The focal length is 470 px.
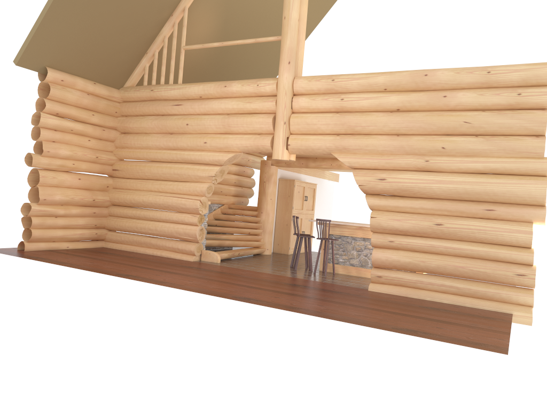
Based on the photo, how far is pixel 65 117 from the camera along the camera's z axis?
1179 cm

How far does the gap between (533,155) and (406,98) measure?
256 centimetres

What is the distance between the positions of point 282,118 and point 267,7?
585 centimetres

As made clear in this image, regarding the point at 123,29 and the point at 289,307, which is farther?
the point at 123,29

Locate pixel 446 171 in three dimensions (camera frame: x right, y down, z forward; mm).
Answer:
(3340, -643, 9129)

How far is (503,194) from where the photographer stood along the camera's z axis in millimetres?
8516

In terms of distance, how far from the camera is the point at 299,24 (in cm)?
1094

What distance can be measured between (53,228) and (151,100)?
4.17 meters

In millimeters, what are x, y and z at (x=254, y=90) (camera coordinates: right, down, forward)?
(-446, -2696, 11147)

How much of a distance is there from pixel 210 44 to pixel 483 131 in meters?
6.87

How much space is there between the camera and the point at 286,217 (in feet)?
49.9

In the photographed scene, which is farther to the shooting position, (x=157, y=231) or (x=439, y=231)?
(x=157, y=231)

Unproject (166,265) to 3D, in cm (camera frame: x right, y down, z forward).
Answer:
(-243, 137, 1076)

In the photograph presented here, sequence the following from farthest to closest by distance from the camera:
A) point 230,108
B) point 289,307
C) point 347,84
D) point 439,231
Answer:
point 230,108 → point 347,84 → point 439,231 → point 289,307

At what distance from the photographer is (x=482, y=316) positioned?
7926 millimetres

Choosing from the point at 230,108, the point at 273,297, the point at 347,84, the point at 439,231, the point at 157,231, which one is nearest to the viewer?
the point at 273,297

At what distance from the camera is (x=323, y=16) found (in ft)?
55.5

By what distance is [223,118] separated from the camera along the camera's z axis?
11467mm

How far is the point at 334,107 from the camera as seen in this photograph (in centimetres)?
1024

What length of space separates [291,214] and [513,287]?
25.3ft

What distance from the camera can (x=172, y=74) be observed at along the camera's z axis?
12.5 metres

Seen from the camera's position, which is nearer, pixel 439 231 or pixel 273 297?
pixel 273 297

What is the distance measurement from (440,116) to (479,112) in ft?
2.23
